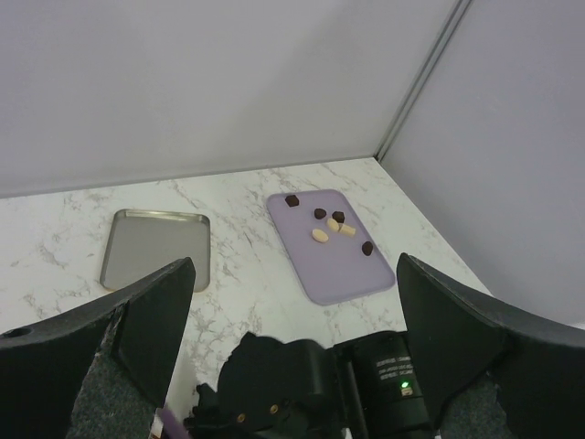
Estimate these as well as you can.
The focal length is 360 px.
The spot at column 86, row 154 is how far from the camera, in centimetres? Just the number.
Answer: 69.7
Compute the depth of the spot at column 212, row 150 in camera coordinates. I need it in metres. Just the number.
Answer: 0.837
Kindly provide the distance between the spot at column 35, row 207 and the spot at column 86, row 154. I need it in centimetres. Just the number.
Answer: 13.6
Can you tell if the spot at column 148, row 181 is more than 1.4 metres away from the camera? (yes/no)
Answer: No
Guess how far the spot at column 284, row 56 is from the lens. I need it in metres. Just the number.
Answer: 0.740
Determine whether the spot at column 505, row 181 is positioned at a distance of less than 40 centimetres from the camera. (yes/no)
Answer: No
